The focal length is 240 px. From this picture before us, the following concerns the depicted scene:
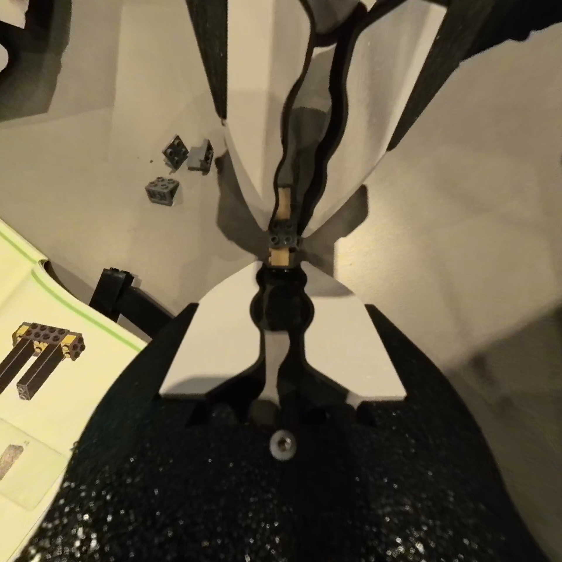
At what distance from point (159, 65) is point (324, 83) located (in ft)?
0.43

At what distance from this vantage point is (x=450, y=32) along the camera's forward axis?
0.08m

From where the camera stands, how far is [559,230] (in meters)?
0.14

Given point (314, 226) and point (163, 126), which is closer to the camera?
point (314, 226)

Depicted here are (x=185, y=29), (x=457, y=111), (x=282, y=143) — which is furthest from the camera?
(x=185, y=29)

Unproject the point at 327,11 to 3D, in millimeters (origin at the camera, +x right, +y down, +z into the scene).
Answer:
(18, -102, 89)

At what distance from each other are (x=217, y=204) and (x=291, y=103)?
0.08 metres

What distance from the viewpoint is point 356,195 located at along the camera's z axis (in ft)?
0.51

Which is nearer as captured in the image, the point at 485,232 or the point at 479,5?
the point at 479,5

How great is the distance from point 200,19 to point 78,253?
0.511ft

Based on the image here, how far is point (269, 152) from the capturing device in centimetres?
9.8

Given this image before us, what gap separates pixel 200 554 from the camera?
37 mm

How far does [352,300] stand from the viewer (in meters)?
0.10

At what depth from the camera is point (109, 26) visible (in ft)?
0.65

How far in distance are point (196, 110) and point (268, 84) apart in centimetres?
12.4

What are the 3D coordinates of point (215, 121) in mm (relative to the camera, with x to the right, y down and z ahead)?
(-48, -117, 173)

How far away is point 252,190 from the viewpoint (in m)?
0.11

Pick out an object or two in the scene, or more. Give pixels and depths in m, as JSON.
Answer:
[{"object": "table", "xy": [456, 212], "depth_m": 0.148}, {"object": "open instruction booklet", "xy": [45, 365], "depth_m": 0.132}, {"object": "small dark grey studded brick", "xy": [284, 235], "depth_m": 0.132}]
